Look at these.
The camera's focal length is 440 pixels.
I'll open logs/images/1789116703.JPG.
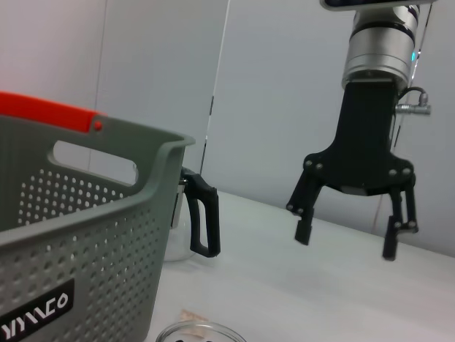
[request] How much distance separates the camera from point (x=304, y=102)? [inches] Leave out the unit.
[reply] 35.6
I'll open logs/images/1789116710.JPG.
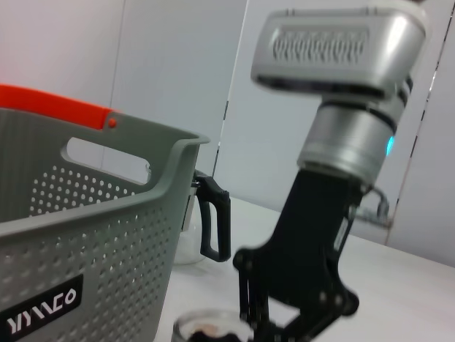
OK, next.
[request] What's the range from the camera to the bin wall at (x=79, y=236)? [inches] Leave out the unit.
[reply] 10.0
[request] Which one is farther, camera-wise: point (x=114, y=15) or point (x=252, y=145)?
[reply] point (x=252, y=145)
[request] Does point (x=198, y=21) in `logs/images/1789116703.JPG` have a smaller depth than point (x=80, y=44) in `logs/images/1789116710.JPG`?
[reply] no
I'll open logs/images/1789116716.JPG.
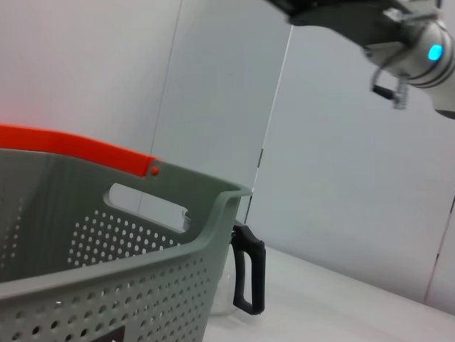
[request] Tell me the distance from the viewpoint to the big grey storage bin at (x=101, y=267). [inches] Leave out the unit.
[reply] 9.1
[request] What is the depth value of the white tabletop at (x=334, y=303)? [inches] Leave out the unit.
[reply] 28.3
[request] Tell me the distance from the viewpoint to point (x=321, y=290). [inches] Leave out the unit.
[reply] 30.1
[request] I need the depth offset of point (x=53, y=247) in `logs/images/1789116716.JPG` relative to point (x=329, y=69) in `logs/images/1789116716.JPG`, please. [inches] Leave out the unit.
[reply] -16.8
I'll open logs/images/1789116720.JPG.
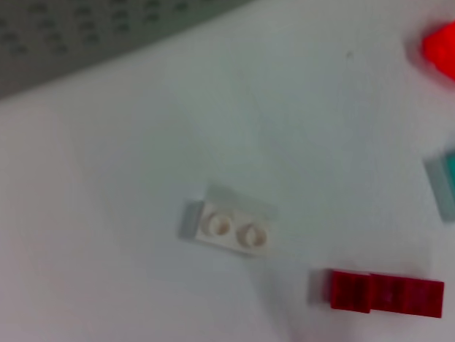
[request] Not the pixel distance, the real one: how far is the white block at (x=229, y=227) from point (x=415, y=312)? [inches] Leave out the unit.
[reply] 3.6
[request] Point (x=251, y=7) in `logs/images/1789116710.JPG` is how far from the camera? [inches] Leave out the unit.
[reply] 36.8
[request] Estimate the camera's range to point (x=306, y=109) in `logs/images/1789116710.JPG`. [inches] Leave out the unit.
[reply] 35.7
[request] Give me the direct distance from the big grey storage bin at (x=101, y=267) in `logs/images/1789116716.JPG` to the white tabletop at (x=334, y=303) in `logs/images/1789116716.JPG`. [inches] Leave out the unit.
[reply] 22.2
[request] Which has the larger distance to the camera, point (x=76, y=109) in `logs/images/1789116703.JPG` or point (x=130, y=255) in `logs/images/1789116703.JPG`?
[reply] point (x=76, y=109) in `logs/images/1789116703.JPG`
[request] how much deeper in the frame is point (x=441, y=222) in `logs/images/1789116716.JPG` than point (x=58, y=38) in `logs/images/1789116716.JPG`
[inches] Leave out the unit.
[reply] 13.0
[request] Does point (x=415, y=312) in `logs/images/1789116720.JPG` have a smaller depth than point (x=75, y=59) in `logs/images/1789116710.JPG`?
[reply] yes
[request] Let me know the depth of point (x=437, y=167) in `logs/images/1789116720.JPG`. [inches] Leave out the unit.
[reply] 8.3
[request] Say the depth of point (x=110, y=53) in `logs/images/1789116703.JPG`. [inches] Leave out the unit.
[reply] 25.4
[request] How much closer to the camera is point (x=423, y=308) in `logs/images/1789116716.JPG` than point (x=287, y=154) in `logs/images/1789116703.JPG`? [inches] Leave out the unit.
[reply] 5.4
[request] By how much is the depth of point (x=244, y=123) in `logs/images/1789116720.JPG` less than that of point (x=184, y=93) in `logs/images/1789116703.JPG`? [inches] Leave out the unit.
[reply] 26.4
